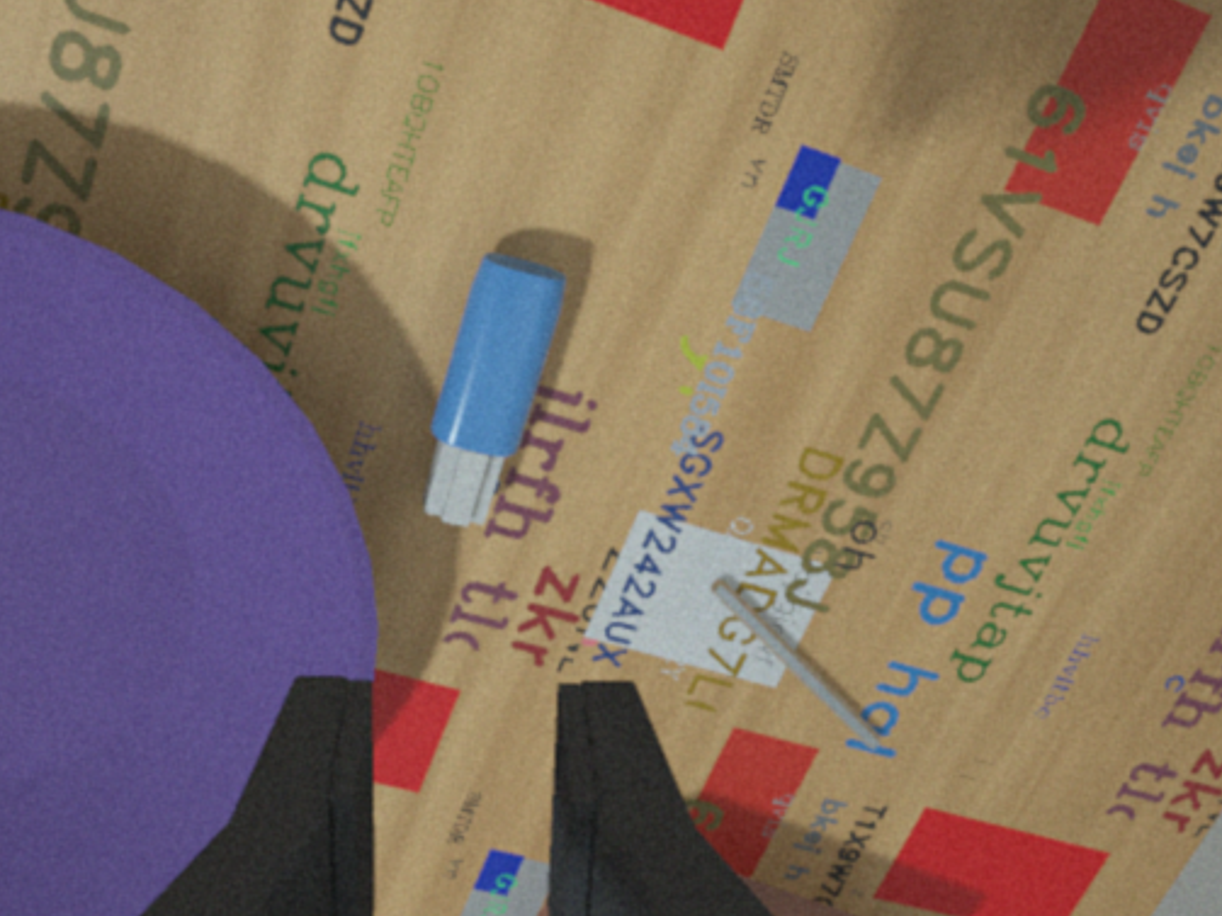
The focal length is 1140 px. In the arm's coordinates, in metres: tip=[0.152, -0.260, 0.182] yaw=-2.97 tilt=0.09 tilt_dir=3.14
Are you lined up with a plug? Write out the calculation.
Plug: at (491, 382)
Spot straight below the gripper: (412, 354)
Gap right in the image ~ 0.014 m
Gap up in the image ~ -0.001 m
Image right, in the arm's axes = (cos(yaw), sin(yaw)) = (cos(-2.97), sin(-2.97)) = (-0.985, -0.171)
Image up, in the arm's axes = (-sin(yaw), cos(yaw)) = (0.171, -0.985)
Move = gap right * image right + gap up * image up = 0.014 * (-0.985, -0.171) + (-0.001) * (0.171, -0.985) = (-0.014, -0.001) m
Target = tip + move = (0.152, -0.260) + (-0.014, -0.001) = (0.138, -0.261) m
Length of the move = sqrt((-0.014)**2 + (-0.001)**2) = 0.014 m
Lined up (within 0.02 m)? 0.014 < 0.02, so yes
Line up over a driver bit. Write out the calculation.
Driver bit: at (795, 664)
Spot straight below the gripper: (412, 354)
Gap right in the image ~ 0.080 m
Gap up in the image ~ -0.069 m
Image right, in the arm's axes = (cos(yaw), sin(yaw)) = (cos(-2.97), sin(-2.97)) = (-0.985, -0.171)
Image up, in the arm's axes = (-sin(yaw), cos(yaw)) = (0.171, -0.985)
Move = gap right * image right + gap up * image up = 0.080 * (-0.985, -0.171) + (-0.069) * (0.171, -0.985) = (-0.091, 0.054) m
Target = tip + move = (0.152, -0.260) + (-0.091, 0.054) = (0.061, -0.206) m
Length of the move = sqrt((-0.091)**2 + 0.054**2) = 0.106 m
Lined up before the move (within 0.02 m)? 0.106 >= 0.02, so no
